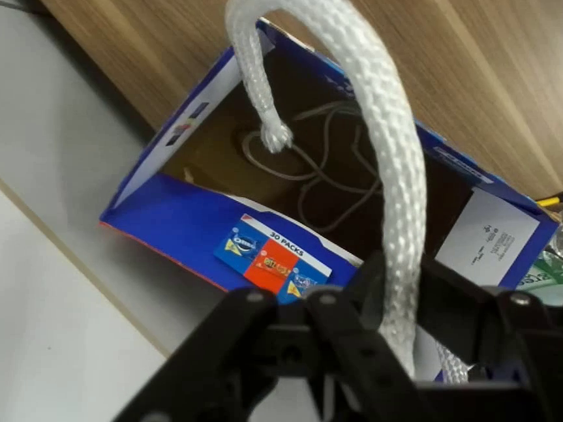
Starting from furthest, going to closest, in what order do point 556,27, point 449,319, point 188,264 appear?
1. point 556,27
2. point 188,264
3. point 449,319

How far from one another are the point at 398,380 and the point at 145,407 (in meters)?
0.046

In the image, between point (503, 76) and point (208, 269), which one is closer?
point (208, 269)

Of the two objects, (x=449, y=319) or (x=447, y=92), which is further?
(x=447, y=92)

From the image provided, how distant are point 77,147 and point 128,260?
0.122 meters

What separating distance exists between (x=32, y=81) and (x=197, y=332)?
40.5 cm

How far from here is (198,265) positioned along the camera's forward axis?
0.330 m

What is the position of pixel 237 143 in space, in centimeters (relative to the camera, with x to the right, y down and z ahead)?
(-4.8, -7.3, 52.6)

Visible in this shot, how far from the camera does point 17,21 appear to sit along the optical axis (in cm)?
48.5

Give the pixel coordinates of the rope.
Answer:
(396, 162)

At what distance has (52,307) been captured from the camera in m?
0.282

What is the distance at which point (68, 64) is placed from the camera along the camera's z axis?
1.720 feet

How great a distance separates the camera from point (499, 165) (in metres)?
0.526

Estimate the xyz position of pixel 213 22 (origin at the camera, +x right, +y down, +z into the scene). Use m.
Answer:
(-0.070, -0.194, 0.497)

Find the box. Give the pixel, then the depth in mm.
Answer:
(164, 212), 348 mm

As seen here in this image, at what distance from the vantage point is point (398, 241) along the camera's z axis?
14.5 centimetres

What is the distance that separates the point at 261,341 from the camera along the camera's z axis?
110 mm

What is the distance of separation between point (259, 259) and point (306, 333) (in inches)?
9.37

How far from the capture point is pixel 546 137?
51.5 cm
